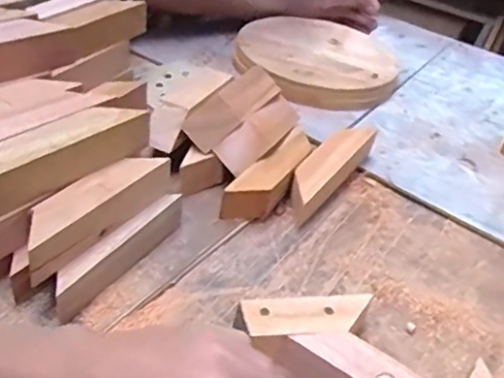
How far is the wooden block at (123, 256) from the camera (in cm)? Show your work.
Edges: (55, 303), (181, 195)
True span ≈ 14.7 cm
Span in pixels = √((181 - 55)² + (303 - 195)²) = 166 px
Focal length ≈ 570 px
Depth = focal length × true span / span in pixels = 570 × 14.7 / 166 = 50.5 cm
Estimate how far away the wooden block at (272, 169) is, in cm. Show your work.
Edges: (221, 218), (311, 143)
True span ≈ 12.7 cm
Span in pixels = √((311 - 221)² + (218 - 143)²) = 117 px
Depth = focal length × true span / span in pixels = 570 × 12.7 / 117 = 61.9 cm
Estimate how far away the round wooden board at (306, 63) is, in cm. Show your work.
Edges: (234, 42), (398, 79)
True span ≈ 24.8 cm
Span in pixels = √((398 - 234)² + (79 - 42)²) = 168 px
Depth = focal length × true span / span in pixels = 570 × 24.8 / 168 = 84.1 cm
